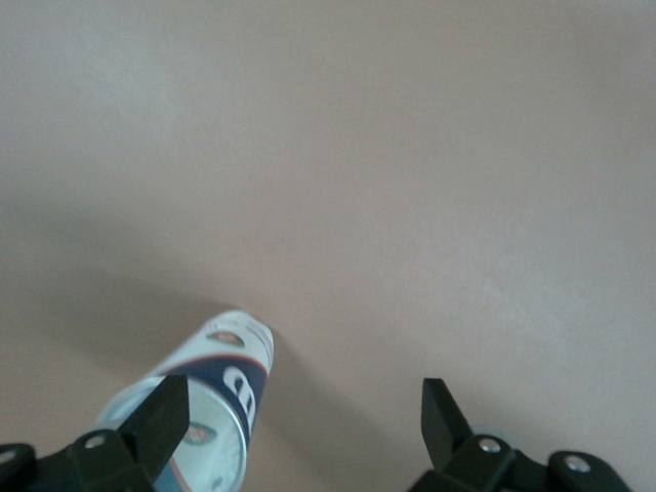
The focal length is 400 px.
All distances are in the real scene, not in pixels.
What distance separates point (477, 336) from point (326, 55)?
326mm

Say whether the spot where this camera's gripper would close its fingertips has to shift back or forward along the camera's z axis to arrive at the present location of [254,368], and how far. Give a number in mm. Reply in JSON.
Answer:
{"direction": "forward", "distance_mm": 107}

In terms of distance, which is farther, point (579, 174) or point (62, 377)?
point (579, 174)

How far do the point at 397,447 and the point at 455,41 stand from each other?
1.388 ft

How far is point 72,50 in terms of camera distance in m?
0.381

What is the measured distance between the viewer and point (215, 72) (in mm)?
390

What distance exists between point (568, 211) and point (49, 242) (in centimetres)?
52.7

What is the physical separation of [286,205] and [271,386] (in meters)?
0.184

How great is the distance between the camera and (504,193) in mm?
411

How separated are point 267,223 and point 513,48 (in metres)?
0.311

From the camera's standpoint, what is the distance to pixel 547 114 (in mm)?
411

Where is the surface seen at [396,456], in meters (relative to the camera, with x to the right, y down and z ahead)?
(0.068, 0.215, 0.412)

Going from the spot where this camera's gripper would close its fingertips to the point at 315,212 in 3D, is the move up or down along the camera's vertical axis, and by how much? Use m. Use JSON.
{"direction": "up", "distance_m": 0.100}

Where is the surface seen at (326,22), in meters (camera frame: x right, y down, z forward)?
(-0.005, -0.229, 0.395)

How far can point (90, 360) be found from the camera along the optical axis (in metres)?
0.391

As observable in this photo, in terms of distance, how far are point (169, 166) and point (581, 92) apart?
0.430m

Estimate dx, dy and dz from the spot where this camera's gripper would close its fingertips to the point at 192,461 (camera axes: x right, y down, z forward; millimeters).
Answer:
(-54, 36, 18)

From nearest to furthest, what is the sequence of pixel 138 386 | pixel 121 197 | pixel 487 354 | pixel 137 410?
pixel 137 410 < pixel 138 386 < pixel 121 197 < pixel 487 354

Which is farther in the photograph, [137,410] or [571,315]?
[571,315]

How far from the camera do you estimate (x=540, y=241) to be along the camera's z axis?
41.5cm

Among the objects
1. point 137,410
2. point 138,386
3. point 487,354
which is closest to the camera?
point 137,410

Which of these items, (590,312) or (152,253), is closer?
(152,253)

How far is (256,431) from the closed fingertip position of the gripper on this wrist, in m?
0.276

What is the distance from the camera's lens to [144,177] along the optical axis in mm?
389

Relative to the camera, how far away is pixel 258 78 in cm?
39.2

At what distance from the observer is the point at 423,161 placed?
40.5 cm

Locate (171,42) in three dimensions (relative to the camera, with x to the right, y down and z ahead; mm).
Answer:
(-156, -204, 386)
